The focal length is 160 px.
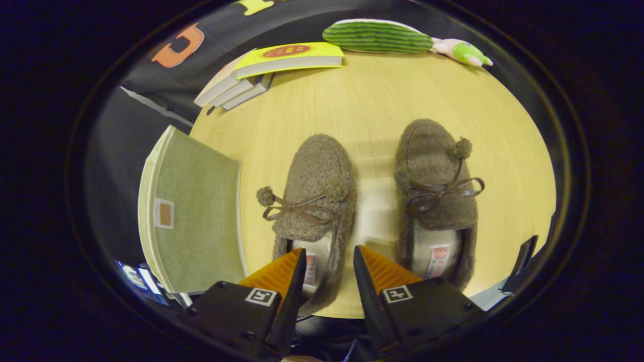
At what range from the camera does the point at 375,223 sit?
8.25 inches

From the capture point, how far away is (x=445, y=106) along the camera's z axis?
197mm

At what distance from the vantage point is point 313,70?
1.000 ft

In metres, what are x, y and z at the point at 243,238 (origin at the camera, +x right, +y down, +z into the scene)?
(-0.157, 0.108, 0.264)

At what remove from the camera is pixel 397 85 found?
232 millimetres

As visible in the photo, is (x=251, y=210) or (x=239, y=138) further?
(x=239, y=138)

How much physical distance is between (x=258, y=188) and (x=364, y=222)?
193mm

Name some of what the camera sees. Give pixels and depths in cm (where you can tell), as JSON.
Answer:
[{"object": "green storage box", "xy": [196, 221], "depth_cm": 17.7}, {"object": "desk", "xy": [383, 95], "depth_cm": 23.8}, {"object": "green striped plush toy", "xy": [377, 36]}]

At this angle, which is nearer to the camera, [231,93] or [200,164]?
[200,164]

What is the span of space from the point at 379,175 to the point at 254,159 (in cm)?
23.5

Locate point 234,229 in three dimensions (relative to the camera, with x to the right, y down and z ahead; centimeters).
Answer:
(-16.7, 8.6, 25.1)

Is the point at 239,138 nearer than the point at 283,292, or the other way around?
the point at 283,292

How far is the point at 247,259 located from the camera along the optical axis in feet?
0.827

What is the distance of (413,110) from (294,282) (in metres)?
0.298

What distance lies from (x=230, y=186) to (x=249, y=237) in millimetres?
111

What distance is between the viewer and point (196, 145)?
0.639 feet

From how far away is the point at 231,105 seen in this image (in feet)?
1.160

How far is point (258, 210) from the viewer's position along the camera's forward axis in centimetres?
26.7
